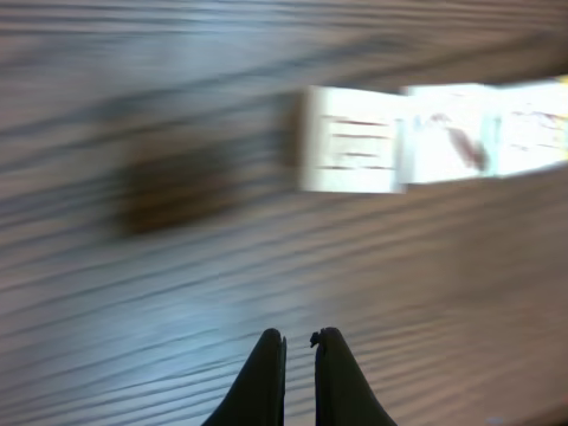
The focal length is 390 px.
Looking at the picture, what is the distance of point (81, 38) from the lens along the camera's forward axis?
0.115m

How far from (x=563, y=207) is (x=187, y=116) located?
174 millimetres

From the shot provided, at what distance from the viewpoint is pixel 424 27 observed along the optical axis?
0.141 m

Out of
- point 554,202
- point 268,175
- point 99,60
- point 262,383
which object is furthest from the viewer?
point 554,202

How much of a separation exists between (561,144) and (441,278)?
7.0cm

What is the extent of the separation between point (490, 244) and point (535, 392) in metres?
0.096

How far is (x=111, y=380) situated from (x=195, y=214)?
0.068 m

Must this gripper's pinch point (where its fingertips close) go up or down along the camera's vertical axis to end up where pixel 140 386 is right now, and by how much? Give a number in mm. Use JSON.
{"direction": "down", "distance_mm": 30}

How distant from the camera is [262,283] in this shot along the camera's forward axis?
0.478 ft

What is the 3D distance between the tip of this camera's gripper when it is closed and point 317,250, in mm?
58

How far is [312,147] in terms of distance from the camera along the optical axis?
0.363 feet

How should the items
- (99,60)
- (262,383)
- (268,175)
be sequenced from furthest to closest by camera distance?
1. (268,175)
2. (99,60)
3. (262,383)

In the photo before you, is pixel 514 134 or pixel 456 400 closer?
pixel 514 134

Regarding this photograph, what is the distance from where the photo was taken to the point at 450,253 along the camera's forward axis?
0.165 metres

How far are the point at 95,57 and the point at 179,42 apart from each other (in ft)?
0.083

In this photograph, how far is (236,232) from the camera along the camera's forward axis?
13.9 cm

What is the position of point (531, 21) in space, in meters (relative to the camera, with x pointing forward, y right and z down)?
(0.152, 0.101, -0.078)

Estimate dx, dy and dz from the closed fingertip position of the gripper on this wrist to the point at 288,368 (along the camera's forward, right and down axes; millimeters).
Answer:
(61, 0, 30)

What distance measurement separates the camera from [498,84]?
0.154m

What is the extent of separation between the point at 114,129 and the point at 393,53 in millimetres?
101

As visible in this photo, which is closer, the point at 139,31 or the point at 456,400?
the point at 139,31

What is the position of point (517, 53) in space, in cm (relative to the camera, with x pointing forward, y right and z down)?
(15.3, 9.6, -6.5)

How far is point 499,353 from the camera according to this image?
186 millimetres

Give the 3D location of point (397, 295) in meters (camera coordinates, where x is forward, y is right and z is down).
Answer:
(0.163, 0.048, 0.035)

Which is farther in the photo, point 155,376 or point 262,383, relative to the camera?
point 155,376

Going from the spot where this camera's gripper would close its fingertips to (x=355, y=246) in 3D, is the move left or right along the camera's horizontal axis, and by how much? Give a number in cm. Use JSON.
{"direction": "right", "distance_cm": 2.7}

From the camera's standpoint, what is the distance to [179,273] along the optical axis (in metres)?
0.137
